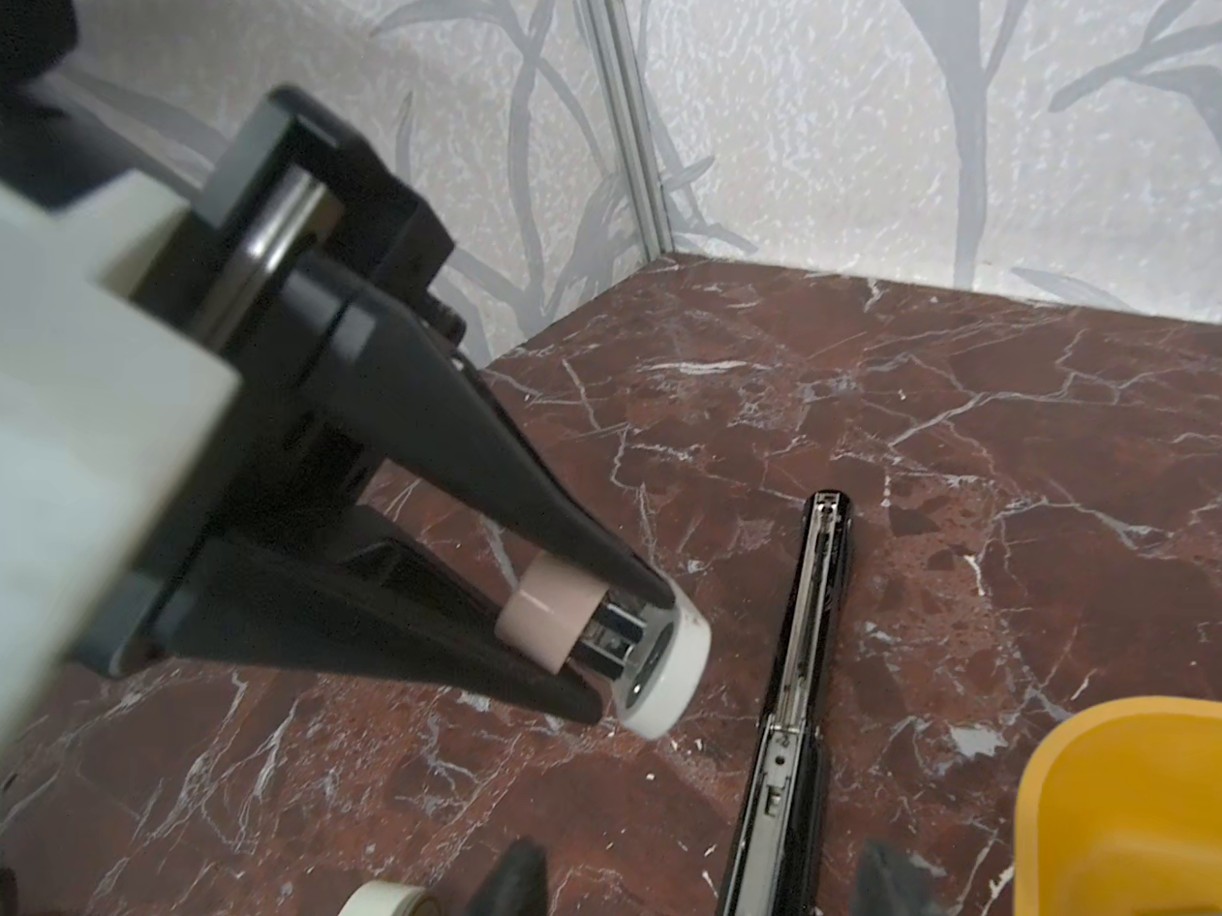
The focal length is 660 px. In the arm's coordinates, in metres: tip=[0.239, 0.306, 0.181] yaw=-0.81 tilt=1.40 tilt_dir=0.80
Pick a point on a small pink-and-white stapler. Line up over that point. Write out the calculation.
Small pink-and-white stapler: pixel (554, 618)
Where the gripper would land: below the picture
Offset right in the picture ≈ -0.025 m
Offset up in the picture ≈ 0.045 m
Picture right, in the arm's axes = (cos(yaw), sin(yaw)) = (cos(-0.81), sin(-0.81)) = (0.689, -0.724)
Picture up, in the arm's axes = (-sin(yaw), cos(yaw)) = (0.724, 0.689)
Move = offset right * picture right + offset up * picture up = -0.025 * (0.689, -0.724) + 0.045 * (0.724, 0.689) = (0.015, 0.049) m
Goal = tip + move = (0.239, 0.306) + (0.015, 0.049) = (0.254, 0.355) m
Length of the move = sqrt(0.015^2 + 0.049^2) = 0.051 m
Lined up to begin with (within 0.02 m)? 0.051 >= 0.02, so no
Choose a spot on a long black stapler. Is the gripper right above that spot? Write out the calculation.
Long black stapler: pixel (791, 715)
Where the gripper would land: below the picture
Offset right in the picture ≈ 0.013 m
Offset up in the picture ≈ 0.123 m
Picture right, in the arm's axes = (cos(yaw), sin(yaw)) = (cos(-0.81), sin(-0.81)) = (0.689, -0.724)
Picture up, in the arm's axes = (-sin(yaw), cos(yaw)) = (0.724, 0.689)
Move = offset right * picture right + offset up * picture up = 0.013 * (0.689, -0.724) + 0.123 * (0.724, 0.689) = (0.098, 0.075) m
Goal = tip + move = (0.239, 0.306) + (0.098, 0.075) = (0.337, 0.381) m
Length of the move = sqrt(0.098^2 + 0.075^2) = 0.123 m
Lined up (within 0.02 m)? 0.123 >= 0.02, so no
